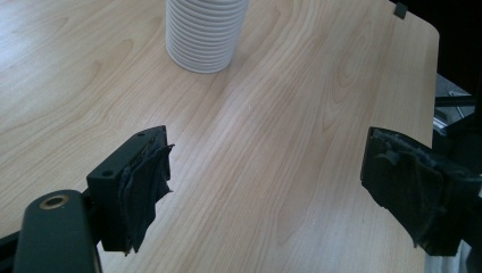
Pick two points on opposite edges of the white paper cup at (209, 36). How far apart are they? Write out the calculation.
Physical size ≈ 6.9 cm
Endpoints: (166, 36), (238, 36)
Apparent size = 238 - 166 = 72 px
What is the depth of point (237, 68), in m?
0.272
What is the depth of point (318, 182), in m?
0.229
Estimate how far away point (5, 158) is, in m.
0.176
